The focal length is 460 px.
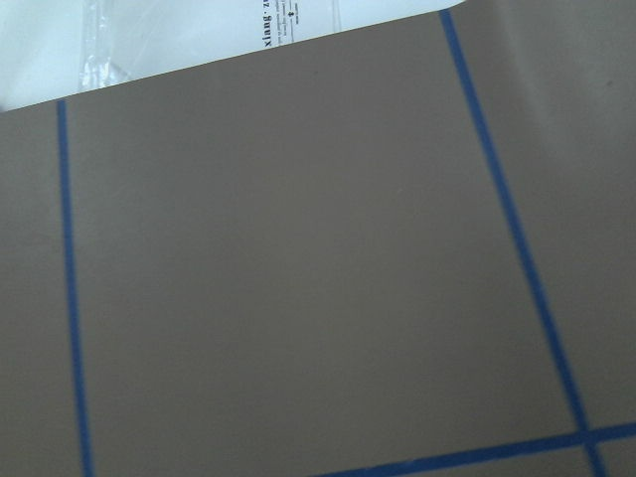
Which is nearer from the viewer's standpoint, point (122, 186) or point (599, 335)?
point (599, 335)

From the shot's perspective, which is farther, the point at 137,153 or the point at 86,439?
the point at 137,153

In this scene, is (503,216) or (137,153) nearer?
(503,216)

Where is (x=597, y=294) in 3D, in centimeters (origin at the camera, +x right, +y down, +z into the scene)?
(22.4, 4.3, 37.1)

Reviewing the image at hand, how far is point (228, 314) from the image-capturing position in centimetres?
40.1

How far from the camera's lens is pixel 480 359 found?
0.37 metres

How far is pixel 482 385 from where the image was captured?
364 millimetres

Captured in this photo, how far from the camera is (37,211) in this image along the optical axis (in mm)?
447

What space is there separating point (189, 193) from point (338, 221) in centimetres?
14.3

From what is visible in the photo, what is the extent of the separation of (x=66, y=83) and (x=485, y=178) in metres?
0.45

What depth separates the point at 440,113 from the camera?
0.42 meters

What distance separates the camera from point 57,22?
53.0 centimetres

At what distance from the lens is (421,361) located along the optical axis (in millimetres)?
373

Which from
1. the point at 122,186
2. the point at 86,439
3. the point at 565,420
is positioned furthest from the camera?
the point at 122,186

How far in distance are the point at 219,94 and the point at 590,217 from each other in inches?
14.00

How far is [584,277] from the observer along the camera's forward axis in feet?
1.23

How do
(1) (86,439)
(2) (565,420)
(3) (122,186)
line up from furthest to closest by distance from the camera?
(3) (122,186) → (1) (86,439) → (2) (565,420)

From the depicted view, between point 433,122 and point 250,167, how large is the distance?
174 millimetres

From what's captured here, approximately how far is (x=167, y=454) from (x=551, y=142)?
422 mm

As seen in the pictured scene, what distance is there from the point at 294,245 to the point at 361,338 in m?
0.10

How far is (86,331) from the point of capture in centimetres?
41.2

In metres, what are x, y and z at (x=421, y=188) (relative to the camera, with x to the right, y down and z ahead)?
(0.092, -0.047, 0.411)

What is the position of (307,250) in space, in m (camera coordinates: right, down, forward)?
(-0.010, 0.009, 0.407)
